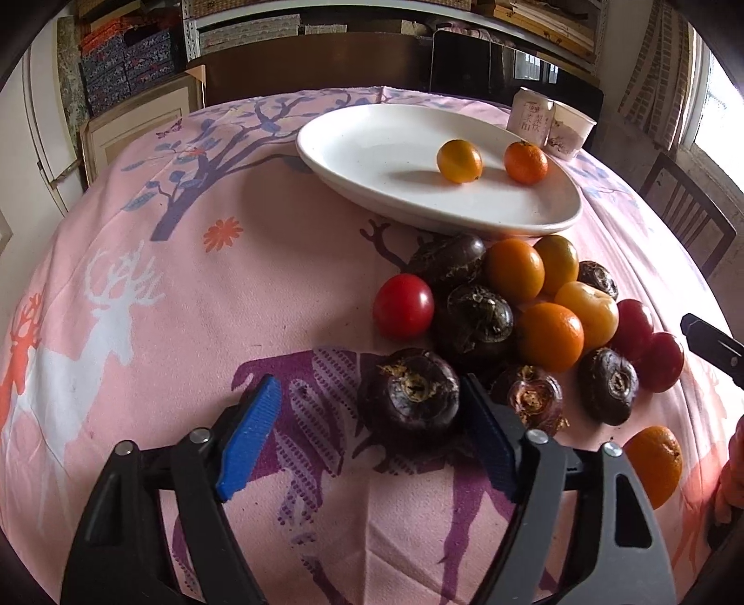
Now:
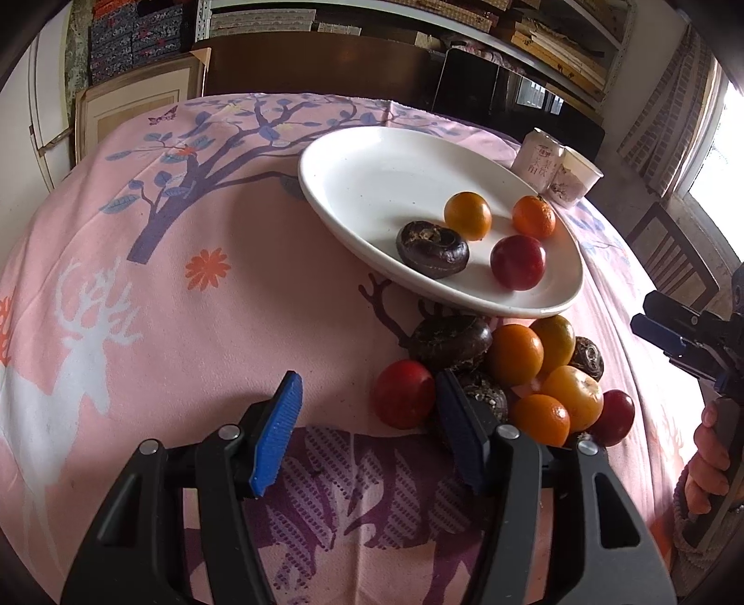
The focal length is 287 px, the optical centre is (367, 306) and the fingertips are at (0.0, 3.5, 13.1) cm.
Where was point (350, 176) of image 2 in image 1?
[347, 147]
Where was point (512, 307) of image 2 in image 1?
[505, 223]
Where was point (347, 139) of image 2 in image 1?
[339, 117]
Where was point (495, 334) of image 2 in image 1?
[491, 249]
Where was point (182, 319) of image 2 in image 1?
[200, 275]
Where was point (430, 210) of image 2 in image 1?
[424, 164]
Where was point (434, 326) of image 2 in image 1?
[429, 245]
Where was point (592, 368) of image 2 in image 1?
[603, 288]
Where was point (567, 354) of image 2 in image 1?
[573, 272]
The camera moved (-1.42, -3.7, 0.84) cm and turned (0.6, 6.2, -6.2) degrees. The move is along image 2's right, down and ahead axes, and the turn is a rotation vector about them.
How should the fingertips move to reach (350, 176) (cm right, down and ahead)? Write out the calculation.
In image 1: (347, 147)
Lens distortion: too large to triangulate
Depth by eye ~ 23.2 cm
Right of the camera ~ -1.5 cm
Down from the camera ~ -11.3 cm
Offset = (right, down, depth) - fingertips = (-1.5, -11.3, 23.2) - (0.0, 3.5, 13.1) = (-1.5, -14.8, 10.1) cm
Would the fingertips close on that exact spot? no
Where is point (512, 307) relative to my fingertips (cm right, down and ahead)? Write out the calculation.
In image 1: (505, 223)
Lens distortion: too large to triangulate
Depth by eye ~ 13.7 cm
Right of the camera ~ 7.6 cm
Down from the camera ~ 0.1 cm
Offset = (right, down, depth) - fingertips = (7.6, 0.1, 13.7) - (0.0, 3.5, 13.1) = (7.6, -3.4, 0.6) cm
Would the fingertips close on that exact spot? no
